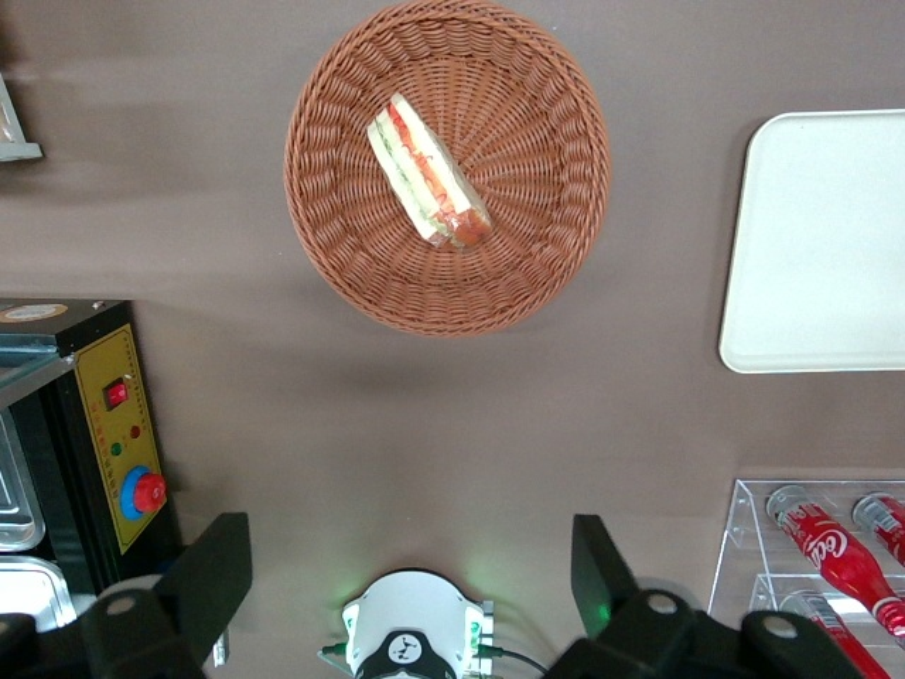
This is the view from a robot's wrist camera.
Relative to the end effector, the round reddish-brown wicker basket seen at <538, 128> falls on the right.
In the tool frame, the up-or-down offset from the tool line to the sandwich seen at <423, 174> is 6 inches up.
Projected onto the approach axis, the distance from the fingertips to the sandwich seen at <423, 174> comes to 12 inches.
